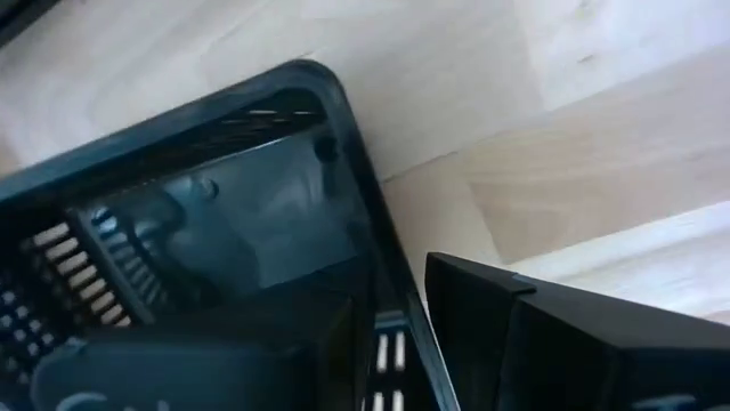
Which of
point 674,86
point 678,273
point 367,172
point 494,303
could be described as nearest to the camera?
point 494,303

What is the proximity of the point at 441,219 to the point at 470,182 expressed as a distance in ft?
0.067

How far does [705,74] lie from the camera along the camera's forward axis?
0.125 m

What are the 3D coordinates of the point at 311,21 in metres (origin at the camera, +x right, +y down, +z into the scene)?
(-0.022, -0.073, 0.143)

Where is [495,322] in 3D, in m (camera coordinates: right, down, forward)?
(0.022, 0.019, 0.063)

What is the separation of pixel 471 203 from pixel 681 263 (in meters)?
0.088

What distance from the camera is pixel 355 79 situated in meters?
0.146

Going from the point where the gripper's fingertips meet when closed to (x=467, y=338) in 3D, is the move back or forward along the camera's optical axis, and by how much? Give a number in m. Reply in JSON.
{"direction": "back", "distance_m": 0.037}

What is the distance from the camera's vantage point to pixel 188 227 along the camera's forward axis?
17.0 cm

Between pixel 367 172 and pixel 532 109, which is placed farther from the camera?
pixel 532 109

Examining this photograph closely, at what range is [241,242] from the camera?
0.555 feet

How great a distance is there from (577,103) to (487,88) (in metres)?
0.033

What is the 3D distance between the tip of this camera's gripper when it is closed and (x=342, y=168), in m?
0.061

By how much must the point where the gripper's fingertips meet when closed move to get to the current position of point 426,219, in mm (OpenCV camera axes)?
(15, -15, 52)

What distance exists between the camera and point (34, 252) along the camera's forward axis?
0.153 metres

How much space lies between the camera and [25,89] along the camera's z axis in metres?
0.172

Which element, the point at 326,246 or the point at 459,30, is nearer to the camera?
the point at 459,30

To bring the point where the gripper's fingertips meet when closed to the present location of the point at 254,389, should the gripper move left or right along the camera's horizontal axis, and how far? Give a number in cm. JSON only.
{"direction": "left", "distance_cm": 2.1}

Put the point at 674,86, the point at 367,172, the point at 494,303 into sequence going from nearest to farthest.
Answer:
the point at 494,303
the point at 367,172
the point at 674,86

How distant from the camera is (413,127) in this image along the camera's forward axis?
14.9 centimetres

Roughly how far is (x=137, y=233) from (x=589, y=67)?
7.98 inches

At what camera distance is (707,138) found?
0.132m

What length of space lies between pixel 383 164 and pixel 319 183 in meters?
0.028

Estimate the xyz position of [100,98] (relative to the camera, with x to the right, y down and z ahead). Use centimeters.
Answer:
(-12.2, -5.1, 16.7)

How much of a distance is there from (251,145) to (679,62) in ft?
0.518

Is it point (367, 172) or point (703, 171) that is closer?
point (367, 172)

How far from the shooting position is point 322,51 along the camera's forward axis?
0.478 feet
